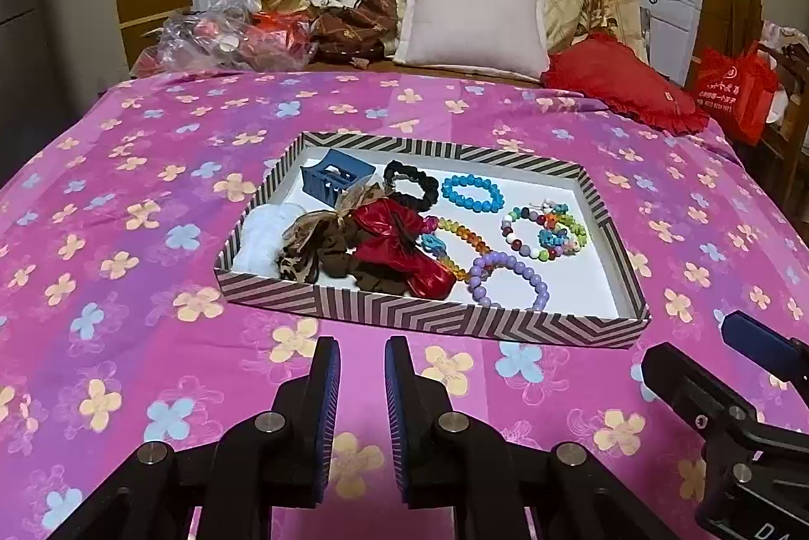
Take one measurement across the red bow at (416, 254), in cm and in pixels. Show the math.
True size ≈ 10.1 cm
Edge pixels: (351, 213), (455, 279)
Size in pixels = √((455 − 351)² + (279 − 213)²) = 123 px
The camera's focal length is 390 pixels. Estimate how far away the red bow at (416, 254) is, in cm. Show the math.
Depth = focal length × true size ÷ size in pixels = 390 × 10.1 ÷ 123 = 32.0 cm
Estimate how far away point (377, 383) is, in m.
0.242
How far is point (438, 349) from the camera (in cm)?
26.1
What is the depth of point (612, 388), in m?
0.226
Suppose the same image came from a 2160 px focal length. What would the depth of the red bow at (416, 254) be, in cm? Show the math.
Depth = focal length × true size ÷ size in pixels = 2160 × 10.1 ÷ 123 = 177.4 cm
